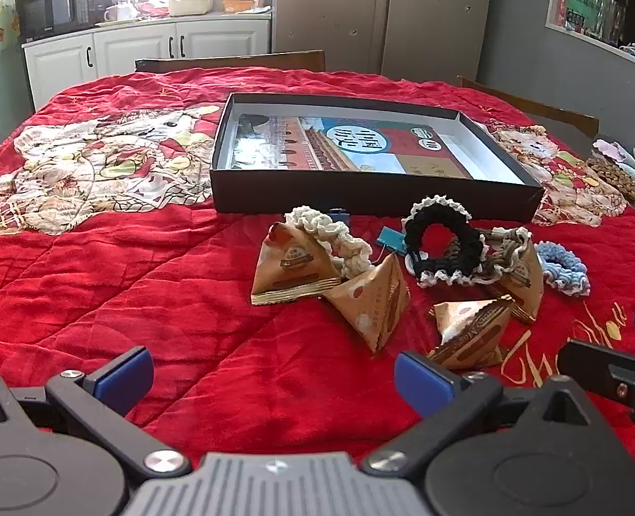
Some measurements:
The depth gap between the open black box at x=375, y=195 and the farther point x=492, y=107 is 35.6 centimetres.
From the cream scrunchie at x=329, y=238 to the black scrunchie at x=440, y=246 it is 11.9 centimetres.
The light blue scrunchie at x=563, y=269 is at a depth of 27.3 centimetres.
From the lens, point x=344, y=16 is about 131.4 centimetres away.
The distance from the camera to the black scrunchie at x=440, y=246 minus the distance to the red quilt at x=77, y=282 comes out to 7.5 centimetres.
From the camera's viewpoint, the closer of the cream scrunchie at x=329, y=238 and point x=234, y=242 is the cream scrunchie at x=329, y=238.
